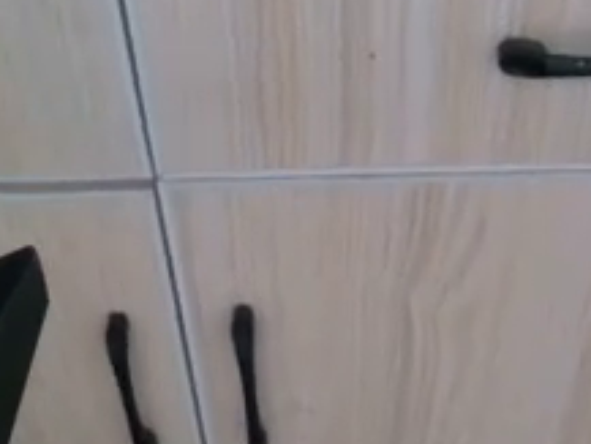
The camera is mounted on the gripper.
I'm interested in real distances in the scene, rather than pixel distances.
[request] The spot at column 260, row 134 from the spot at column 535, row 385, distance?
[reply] about 25.5cm
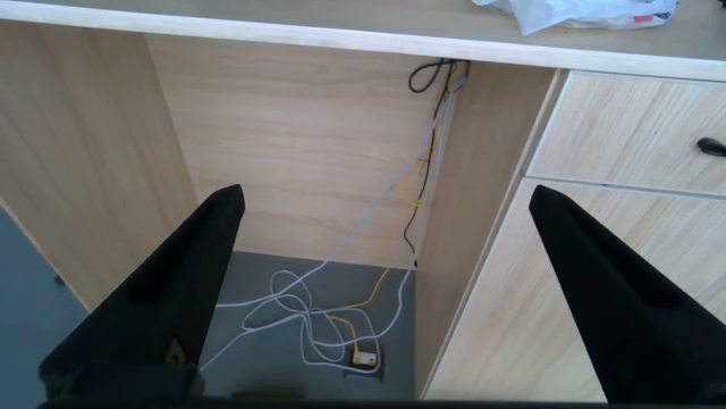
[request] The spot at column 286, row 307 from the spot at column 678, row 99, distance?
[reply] about 108.4cm
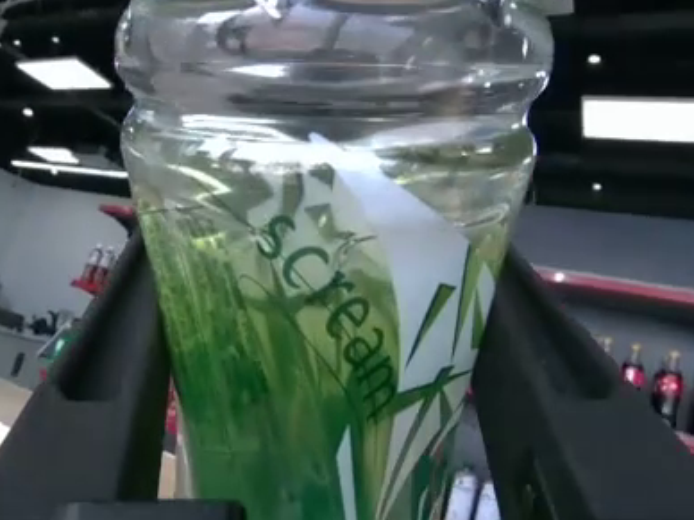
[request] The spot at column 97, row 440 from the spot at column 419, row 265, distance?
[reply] about 4.6cm
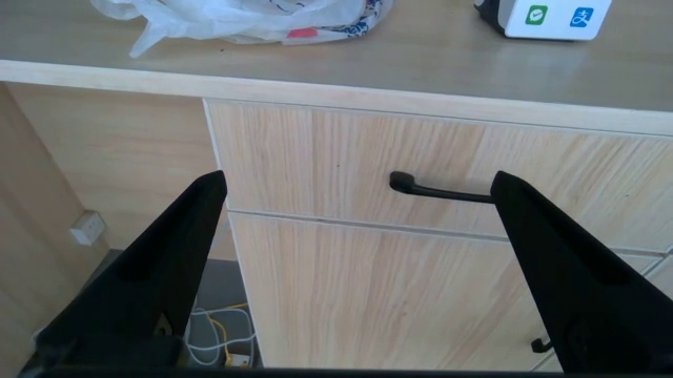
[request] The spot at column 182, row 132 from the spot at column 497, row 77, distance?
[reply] about 81.5cm
